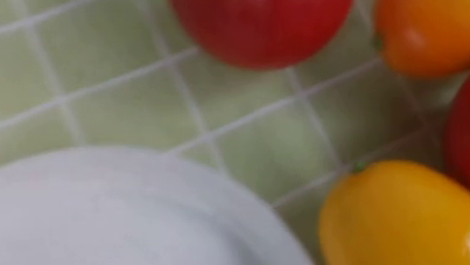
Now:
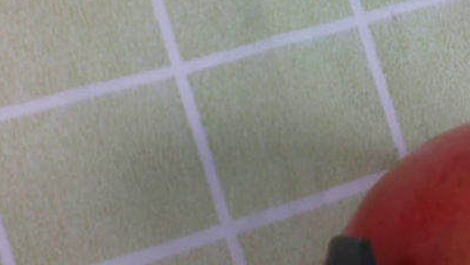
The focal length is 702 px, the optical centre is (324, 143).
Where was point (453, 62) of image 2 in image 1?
out of view
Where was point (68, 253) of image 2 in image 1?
[46, 0]
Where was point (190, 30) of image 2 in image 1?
out of view
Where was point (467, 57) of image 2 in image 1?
out of view
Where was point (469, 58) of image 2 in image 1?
out of view
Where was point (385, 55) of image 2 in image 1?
out of view
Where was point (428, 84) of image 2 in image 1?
out of view
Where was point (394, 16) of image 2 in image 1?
out of view
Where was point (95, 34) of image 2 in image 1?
out of view
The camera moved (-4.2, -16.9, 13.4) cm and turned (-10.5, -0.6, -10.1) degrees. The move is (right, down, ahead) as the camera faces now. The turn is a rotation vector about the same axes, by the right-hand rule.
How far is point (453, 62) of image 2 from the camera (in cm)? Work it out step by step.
In image 1: out of view, so can't triangulate
Depth by eye ≈ 19.4 cm
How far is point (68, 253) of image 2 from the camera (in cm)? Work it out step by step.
In image 1: (46, 0)
Lens distortion: small
With the camera's turn undone = (46, 0) rotated by (10.5, 0.6, 10.1) degrees = (80, -189)
Parallax in y = -189 - 253 = -442 px
Pixels from centre = -189 - 143 = -332 px
Depth = (focal length · move down - pixels from centre · move ahead) / parallax = (702 · (-16.9) - (-332) · 13.4) / (-442) = (-11863.8 - (-4448.8)) / (-442) = -7415 / (-442) = 16.8 cm
